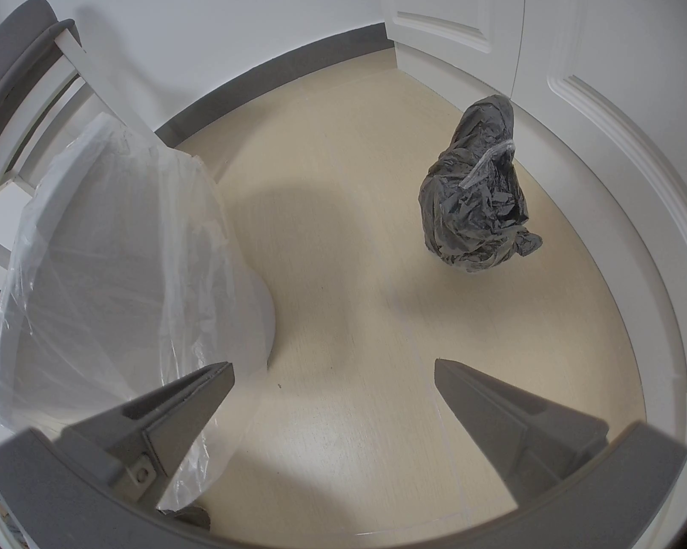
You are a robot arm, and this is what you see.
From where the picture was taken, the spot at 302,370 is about two hundred thirty-four millimetres away.
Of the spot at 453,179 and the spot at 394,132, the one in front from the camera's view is the spot at 453,179.
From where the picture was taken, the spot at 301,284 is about two hundred seventy-four millimetres away.
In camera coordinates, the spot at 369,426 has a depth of one hundred ninety-eight millimetres.
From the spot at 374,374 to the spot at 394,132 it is three hundred seventy-six millimetres.
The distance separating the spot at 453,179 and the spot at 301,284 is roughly two hundred five millimetres.
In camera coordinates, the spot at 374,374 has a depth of two hundred seventeen millimetres.
